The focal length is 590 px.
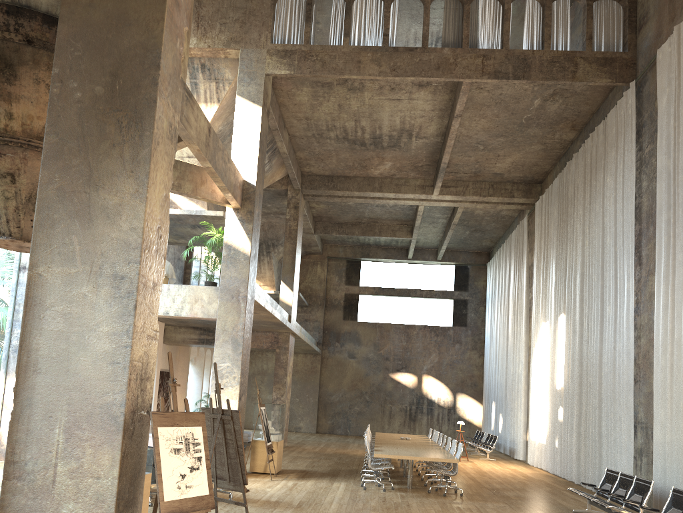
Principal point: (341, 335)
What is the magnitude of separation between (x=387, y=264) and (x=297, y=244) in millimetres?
39093

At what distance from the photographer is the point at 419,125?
16.2 m

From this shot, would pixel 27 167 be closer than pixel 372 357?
Yes

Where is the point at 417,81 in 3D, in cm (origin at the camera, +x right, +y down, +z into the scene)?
(180, -605, 1394)

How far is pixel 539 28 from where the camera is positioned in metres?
13.1

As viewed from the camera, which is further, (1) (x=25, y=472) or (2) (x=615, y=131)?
(2) (x=615, y=131)

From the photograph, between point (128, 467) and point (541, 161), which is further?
point (541, 161)

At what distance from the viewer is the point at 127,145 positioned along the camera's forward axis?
565 cm

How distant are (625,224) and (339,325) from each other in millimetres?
18146

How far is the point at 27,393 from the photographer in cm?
544

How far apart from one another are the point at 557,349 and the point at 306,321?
14952mm

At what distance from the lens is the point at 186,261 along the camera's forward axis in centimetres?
2237

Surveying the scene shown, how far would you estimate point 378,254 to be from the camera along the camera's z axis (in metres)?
29.1

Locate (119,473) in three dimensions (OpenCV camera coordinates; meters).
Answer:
(-2.01, 1.24, 5.31)

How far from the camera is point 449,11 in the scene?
13.2m

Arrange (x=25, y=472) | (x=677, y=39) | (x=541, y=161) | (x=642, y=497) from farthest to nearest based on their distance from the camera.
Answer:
(x=541, y=161) → (x=677, y=39) → (x=642, y=497) → (x=25, y=472)

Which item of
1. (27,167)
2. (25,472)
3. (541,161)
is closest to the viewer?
(25,472)

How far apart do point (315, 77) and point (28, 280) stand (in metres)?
9.39

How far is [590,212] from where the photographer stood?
14343 mm

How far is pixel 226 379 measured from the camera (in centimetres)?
1228

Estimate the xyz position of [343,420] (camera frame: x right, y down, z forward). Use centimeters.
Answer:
(11, 413, 2869)

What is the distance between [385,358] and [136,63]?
23.8 m

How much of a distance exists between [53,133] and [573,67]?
11037 millimetres
